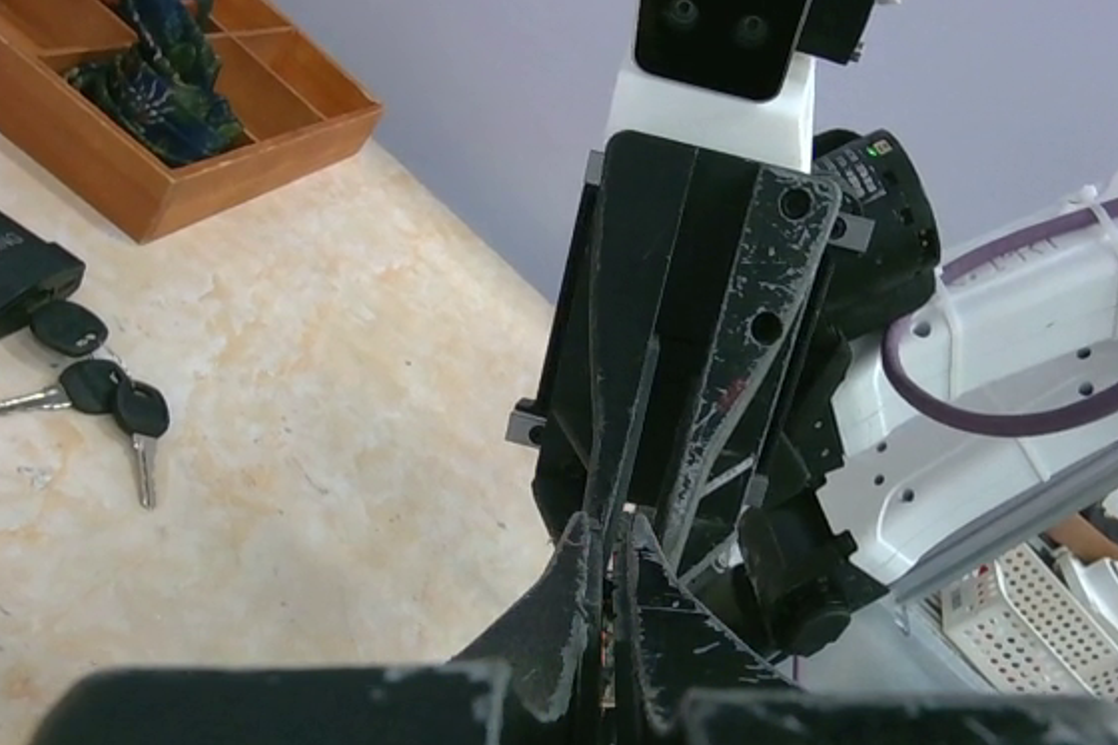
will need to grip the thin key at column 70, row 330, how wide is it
0.029m.

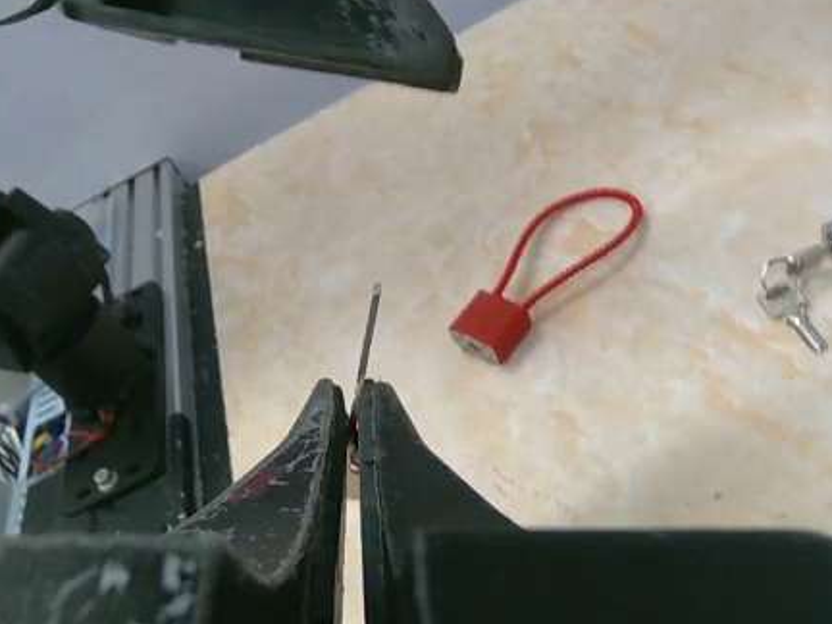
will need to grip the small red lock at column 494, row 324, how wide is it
0.033m.

